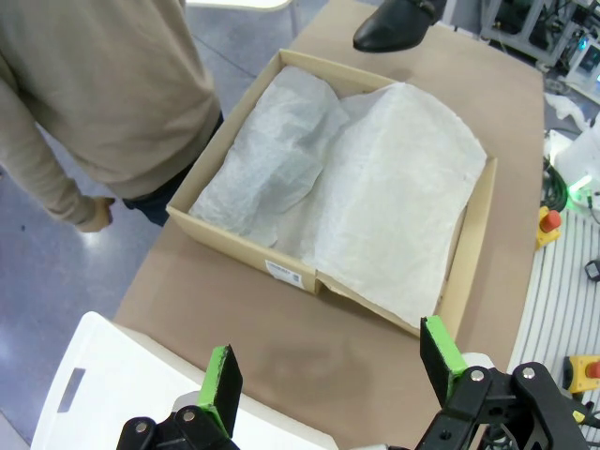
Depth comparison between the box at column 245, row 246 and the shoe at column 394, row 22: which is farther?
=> shoe
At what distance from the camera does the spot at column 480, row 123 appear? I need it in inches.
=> 23.5
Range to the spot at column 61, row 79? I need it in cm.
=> 38.3
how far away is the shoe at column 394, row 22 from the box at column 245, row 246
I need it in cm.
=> 43.3
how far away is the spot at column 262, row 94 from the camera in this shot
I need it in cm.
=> 53.3
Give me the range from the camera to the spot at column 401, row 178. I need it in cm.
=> 45.5
